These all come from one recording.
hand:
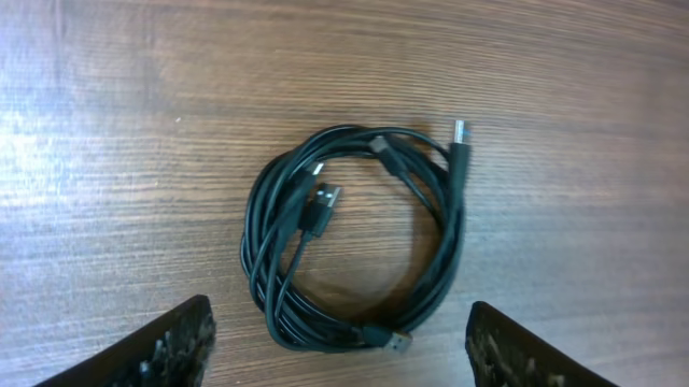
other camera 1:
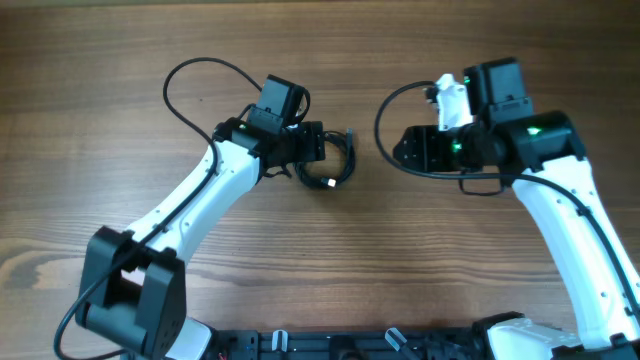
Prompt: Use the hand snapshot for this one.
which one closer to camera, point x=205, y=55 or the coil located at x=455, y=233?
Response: point x=205, y=55

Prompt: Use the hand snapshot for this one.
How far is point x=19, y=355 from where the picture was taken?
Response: approximately 15.8cm

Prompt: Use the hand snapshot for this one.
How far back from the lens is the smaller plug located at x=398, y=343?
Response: approximately 18.8cm

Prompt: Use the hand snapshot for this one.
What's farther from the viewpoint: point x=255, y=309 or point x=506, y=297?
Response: point x=506, y=297

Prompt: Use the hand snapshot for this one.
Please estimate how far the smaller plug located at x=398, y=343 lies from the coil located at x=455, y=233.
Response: approximately 7.1cm

